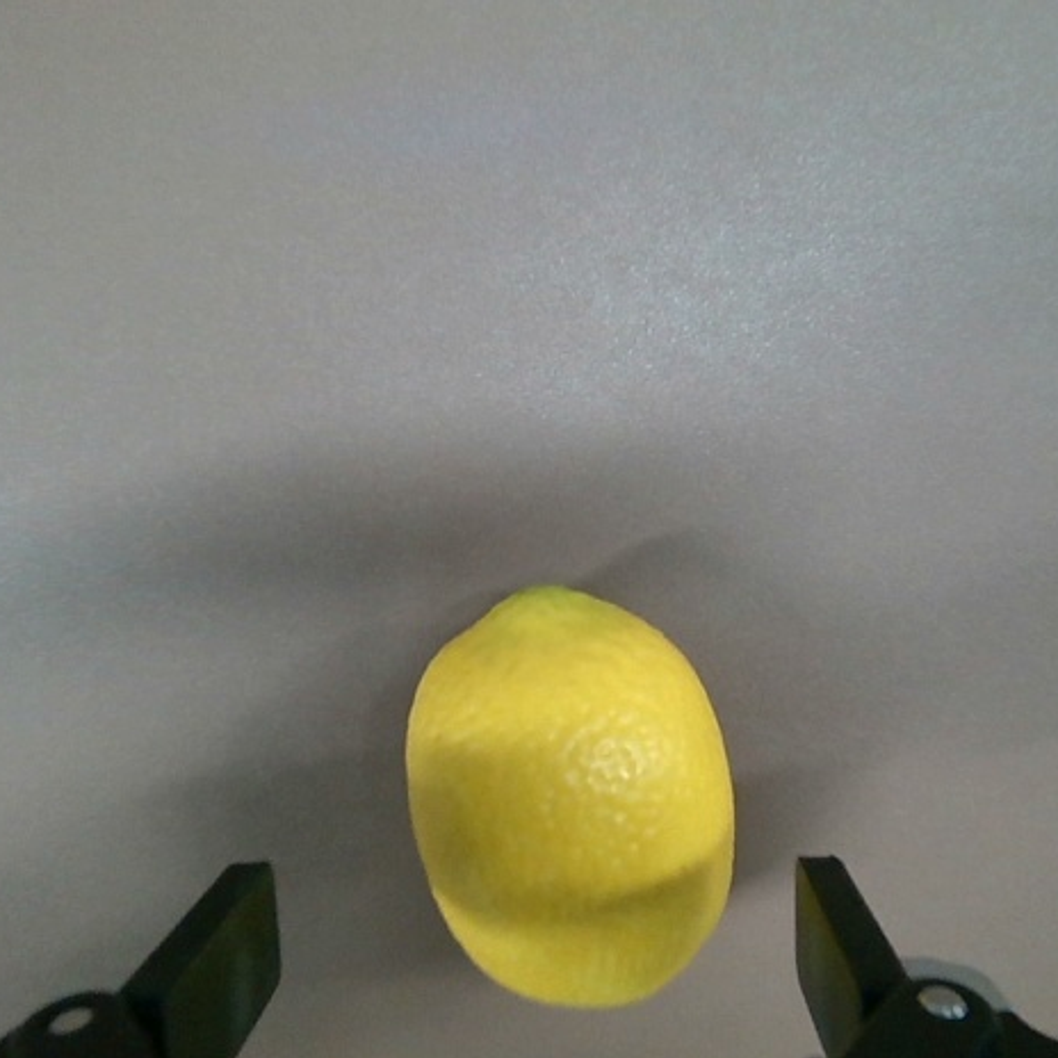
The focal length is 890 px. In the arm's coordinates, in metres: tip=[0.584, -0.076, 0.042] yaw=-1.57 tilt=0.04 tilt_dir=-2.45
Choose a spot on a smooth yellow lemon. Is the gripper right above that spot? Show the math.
Smooth yellow lemon: pixel (573, 794)
Going straight down, the gripper lands at: (538, 872)
Offset right in the image ≈ 0.006 m
Offset up in the image ≈ 0.016 m
Image right, in the arm's axes = (cos(yaw), sin(yaw)) = (cos(-1.57), sin(-1.57)) = (0.001, -1.000)
Image up, in the arm's axes = (-sin(yaw), cos(yaw)) = (1.000, 0.001)
Move = offset right × image right + offset up × image up = 0.006 × (0.001, -1.000) + 0.016 × (1.000, 0.001) = (0.016, -0.006) m
Goal = tip + move = (0.584, -0.076) + (0.016, -0.006) = (0.600, -0.082) m
Length of the move = √(0.016² + (-0.006)²) = 0.017 m
Lined up (within 0.02 m)? 0.017 < 0.02, so yes
